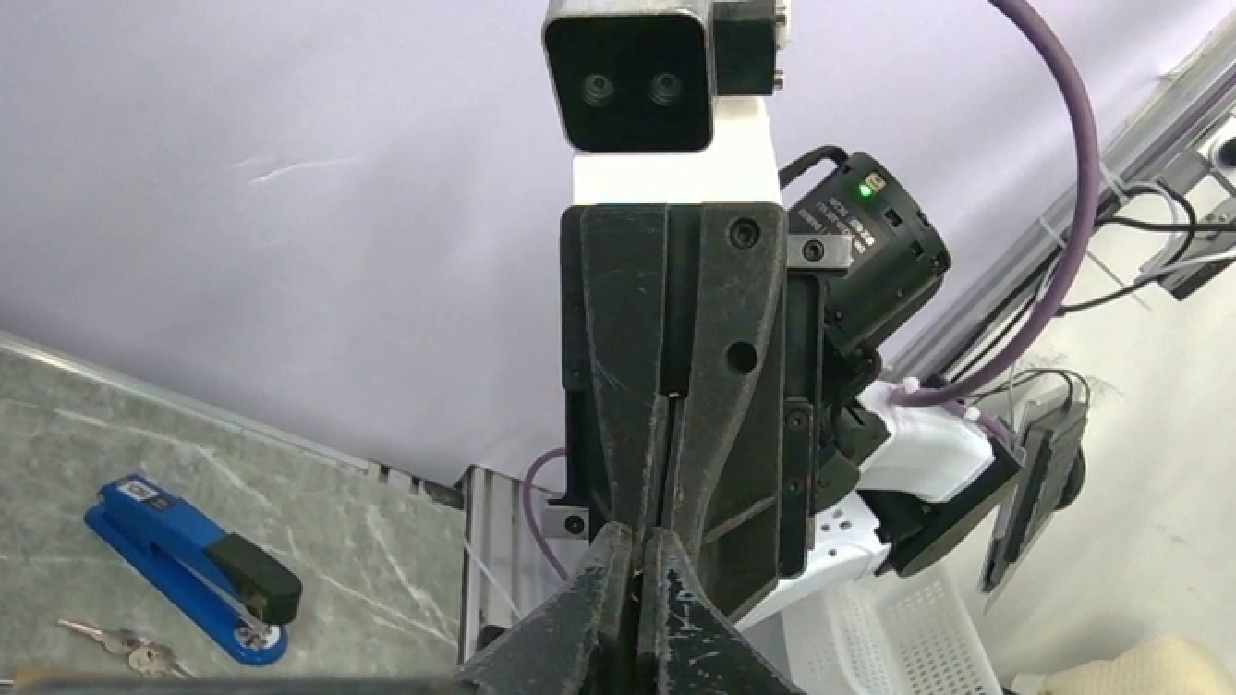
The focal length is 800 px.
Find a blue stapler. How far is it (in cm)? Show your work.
Location: (193, 562)
Endpoints: (115, 481), (287, 638)
Span in the image = sqrt((287 - 115)**2 + (638 - 481)**2) = 233 px
Actual span ~ 14.7 cm
Distance = focal length * actual span / span in the image = 800 * 14.7 / 233 = 50.5 cm
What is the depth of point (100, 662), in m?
0.460
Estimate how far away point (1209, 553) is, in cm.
158.6
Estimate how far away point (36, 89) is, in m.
0.512
